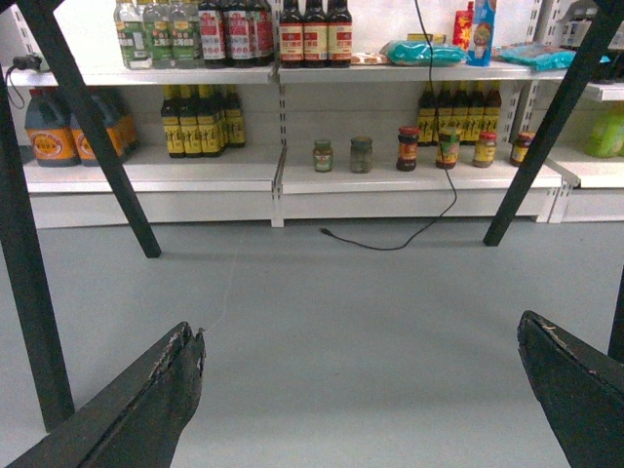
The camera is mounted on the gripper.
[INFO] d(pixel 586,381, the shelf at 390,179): 1204 millimeters
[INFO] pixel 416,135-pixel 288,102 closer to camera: Pixel 416,135
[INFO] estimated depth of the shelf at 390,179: 1248 millimeters
